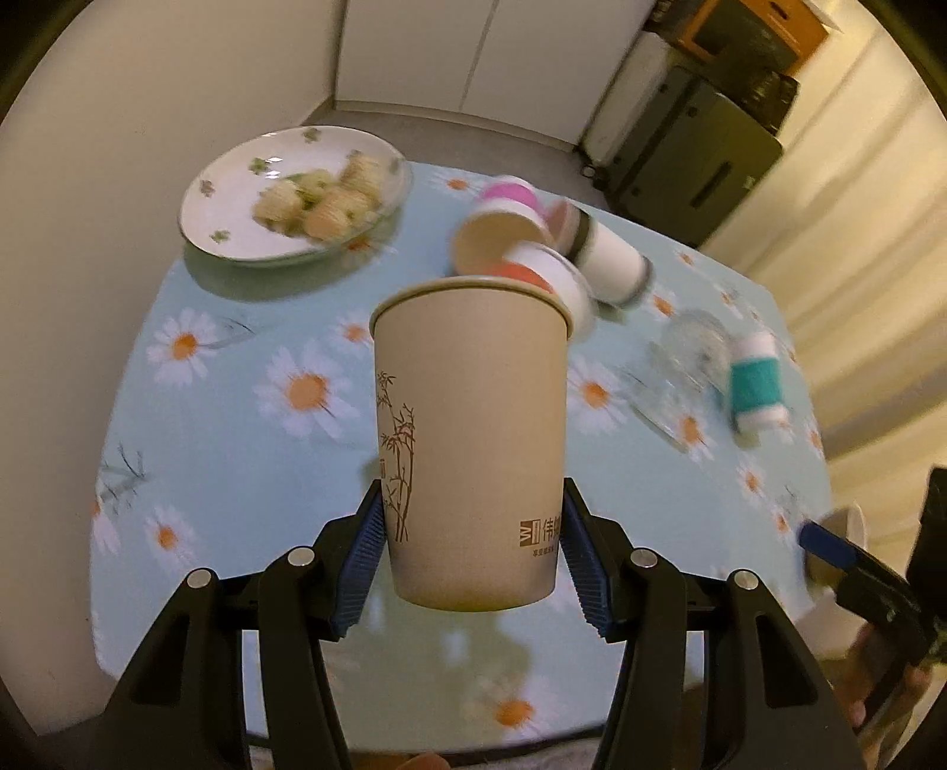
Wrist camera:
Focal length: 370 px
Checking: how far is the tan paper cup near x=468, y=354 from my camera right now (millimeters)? 92 millimeters
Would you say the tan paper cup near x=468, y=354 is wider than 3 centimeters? yes
